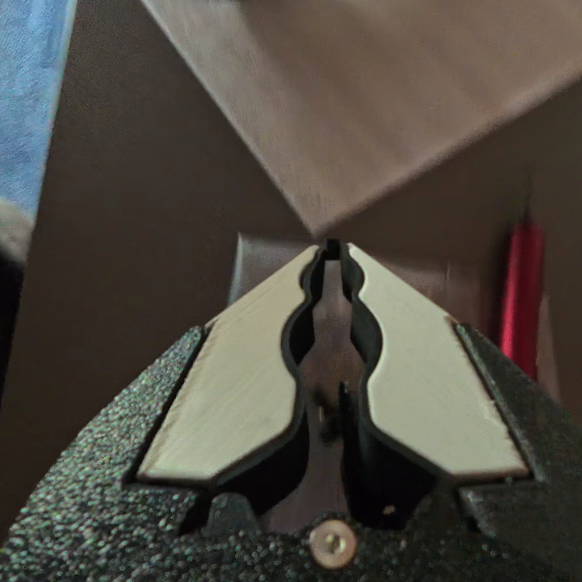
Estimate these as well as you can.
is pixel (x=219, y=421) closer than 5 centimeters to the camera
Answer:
Nope
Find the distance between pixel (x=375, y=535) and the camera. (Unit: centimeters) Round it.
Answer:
Around 5 centimeters
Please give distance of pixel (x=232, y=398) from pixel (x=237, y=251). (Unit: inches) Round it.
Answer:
Around 5 inches
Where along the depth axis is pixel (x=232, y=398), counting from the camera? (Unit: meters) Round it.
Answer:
Around 0.08 meters
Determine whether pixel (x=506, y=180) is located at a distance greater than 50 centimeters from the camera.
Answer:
Nope
